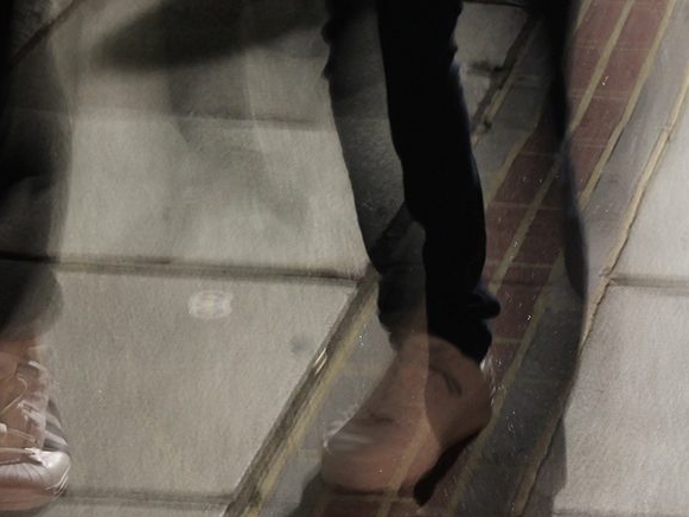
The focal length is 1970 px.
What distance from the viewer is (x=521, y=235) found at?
3.35 meters

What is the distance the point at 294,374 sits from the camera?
310 cm

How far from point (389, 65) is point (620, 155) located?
1304 millimetres

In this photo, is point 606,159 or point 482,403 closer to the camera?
point 482,403

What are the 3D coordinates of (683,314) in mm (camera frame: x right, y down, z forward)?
(547, 91, 3180)

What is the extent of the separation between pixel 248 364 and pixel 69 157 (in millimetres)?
730

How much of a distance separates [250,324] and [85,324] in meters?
0.28

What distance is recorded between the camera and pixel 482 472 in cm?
282

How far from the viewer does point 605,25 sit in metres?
4.12

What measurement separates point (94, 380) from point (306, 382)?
0.34m

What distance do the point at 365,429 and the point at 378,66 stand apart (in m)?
0.54

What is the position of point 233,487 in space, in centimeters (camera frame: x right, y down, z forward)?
(-16, 33, 286)

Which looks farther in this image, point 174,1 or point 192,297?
point 174,1

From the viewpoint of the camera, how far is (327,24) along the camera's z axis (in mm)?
2552

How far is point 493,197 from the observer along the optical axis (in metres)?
3.48

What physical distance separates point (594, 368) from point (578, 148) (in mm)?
740

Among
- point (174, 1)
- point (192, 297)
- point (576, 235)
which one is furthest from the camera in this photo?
point (174, 1)

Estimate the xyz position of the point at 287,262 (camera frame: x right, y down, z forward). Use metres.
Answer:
(-0.10, 0.01, 3.40)

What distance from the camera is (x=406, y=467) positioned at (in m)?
2.81

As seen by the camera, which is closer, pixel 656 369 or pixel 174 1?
pixel 656 369

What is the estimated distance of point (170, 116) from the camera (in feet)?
12.9

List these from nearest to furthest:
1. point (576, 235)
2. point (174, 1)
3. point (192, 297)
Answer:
point (576, 235) → point (192, 297) → point (174, 1)

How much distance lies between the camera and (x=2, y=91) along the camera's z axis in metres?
2.65
